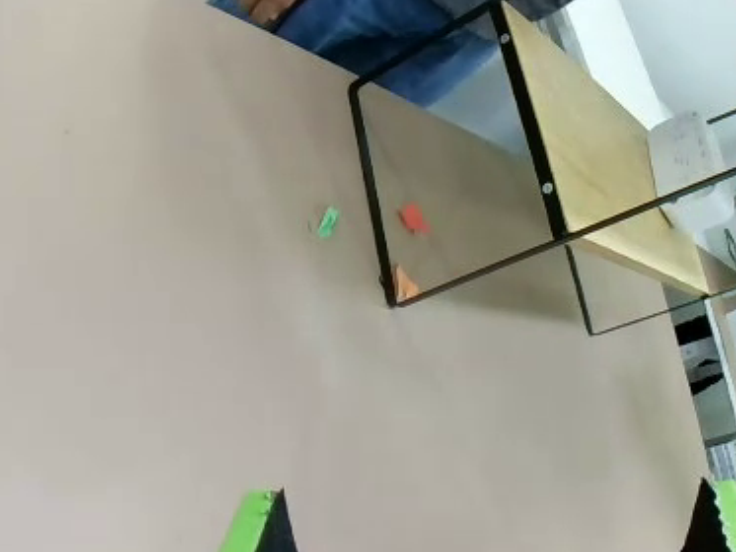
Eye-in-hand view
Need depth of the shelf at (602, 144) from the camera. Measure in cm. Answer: About 59.1 centimeters.
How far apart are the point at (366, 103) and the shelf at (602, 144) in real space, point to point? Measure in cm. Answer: About 21.6 centimeters.
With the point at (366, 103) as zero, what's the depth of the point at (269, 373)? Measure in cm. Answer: About -20.0 centimeters.
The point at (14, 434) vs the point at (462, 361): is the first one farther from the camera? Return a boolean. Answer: False
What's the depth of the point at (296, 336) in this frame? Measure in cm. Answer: About 47.3 centimeters.
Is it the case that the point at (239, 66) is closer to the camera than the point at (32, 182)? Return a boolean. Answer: False
